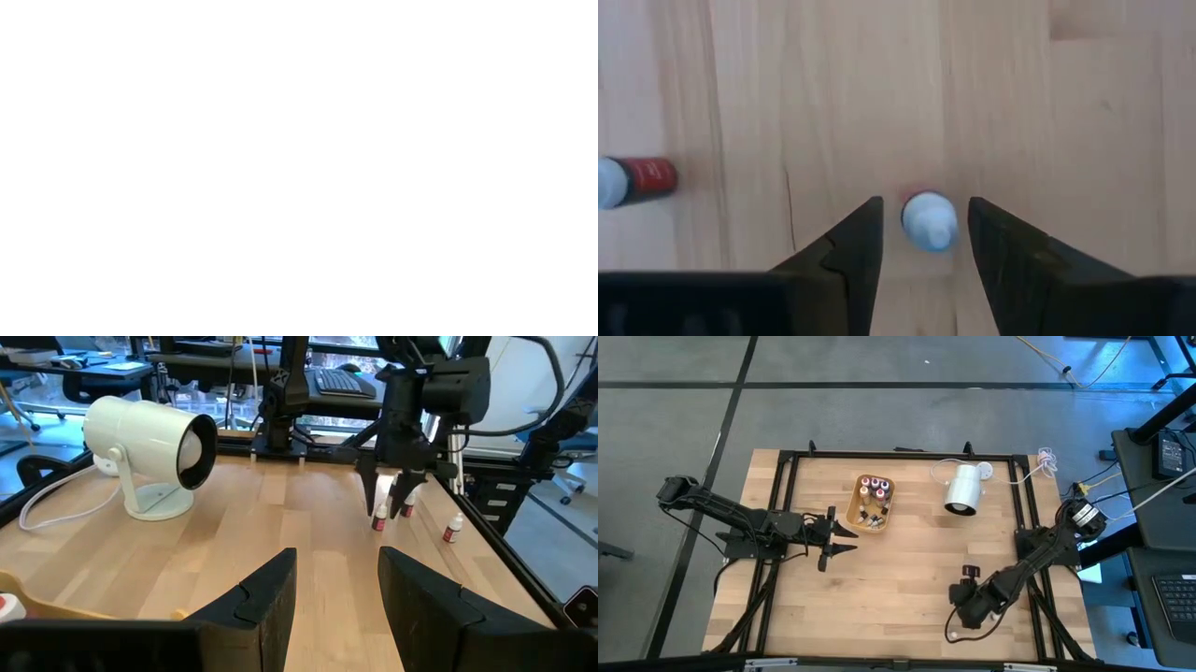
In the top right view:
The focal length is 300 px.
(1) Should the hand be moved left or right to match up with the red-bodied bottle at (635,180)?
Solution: left
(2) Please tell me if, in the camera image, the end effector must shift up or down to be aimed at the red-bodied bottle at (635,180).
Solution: up
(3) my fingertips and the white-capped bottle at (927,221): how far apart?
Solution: 0.7cm
